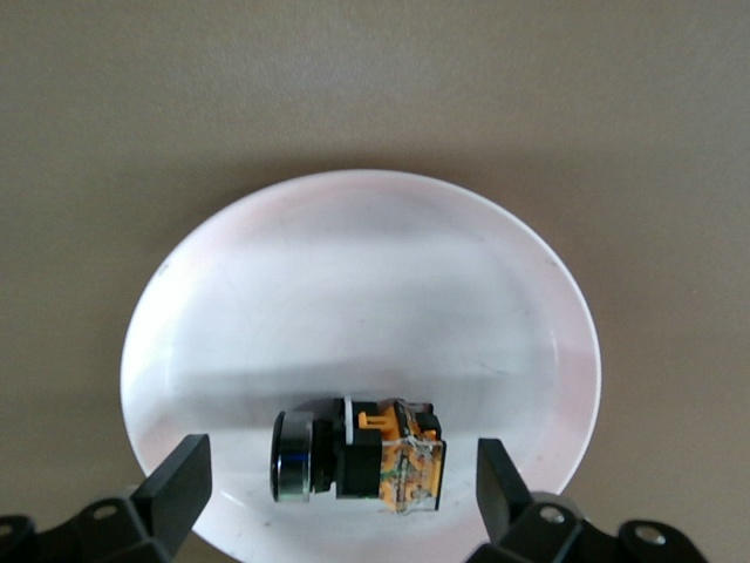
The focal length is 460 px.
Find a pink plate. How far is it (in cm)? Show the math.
Position in the image: (353, 269)
Endpoints: (121, 366), (601, 366)
Apparent size = 601 - 121 = 480 px
True size ~ 18.1 cm
Distance from the camera = focal length * true size / apparent size = 460 * 18.1 / 480 = 17.3 cm
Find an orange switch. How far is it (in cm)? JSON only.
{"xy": [358, 467], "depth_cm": 16.9}
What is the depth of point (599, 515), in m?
0.22
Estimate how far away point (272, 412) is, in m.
0.19
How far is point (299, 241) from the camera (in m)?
0.17
